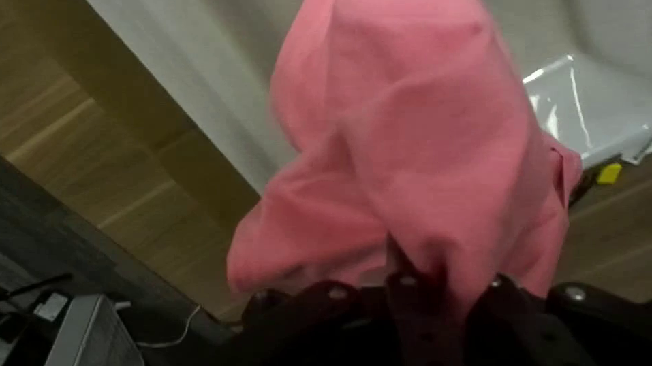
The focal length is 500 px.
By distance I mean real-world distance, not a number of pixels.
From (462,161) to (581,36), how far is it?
0.990 feet

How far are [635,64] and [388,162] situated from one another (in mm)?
278

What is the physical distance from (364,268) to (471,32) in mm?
72

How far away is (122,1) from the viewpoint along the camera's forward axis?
0.259 m

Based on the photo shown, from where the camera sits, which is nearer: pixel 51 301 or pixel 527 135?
pixel 527 135

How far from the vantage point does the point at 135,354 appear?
85.59 inches

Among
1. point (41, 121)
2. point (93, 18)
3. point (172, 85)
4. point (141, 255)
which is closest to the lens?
point (172, 85)

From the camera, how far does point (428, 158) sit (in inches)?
5.11

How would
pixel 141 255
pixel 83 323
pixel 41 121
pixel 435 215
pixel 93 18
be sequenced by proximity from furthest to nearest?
pixel 83 323 → pixel 141 255 → pixel 41 121 → pixel 93 18 → pixel 435 215

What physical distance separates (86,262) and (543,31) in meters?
1.886

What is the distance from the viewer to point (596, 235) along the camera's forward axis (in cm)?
90.0

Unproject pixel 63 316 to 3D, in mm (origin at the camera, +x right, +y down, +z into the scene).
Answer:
(-1032, 527, 1966)

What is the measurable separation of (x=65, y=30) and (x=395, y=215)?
32.2 centimetres

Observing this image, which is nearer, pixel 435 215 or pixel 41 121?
pixel 435 215

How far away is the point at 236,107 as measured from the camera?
1.049 feet

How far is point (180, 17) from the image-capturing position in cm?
30.0

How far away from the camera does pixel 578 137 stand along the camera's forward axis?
0.343 metres

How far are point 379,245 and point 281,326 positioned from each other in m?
0.049

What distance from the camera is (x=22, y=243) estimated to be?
5.903 ft

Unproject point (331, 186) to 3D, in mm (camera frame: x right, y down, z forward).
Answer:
(2, 1, 145)

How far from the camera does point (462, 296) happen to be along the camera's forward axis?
12.6 cm

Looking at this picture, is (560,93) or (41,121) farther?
(41,121)

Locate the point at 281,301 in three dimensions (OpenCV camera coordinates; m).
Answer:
(-0.010, 0.028, 0.117)
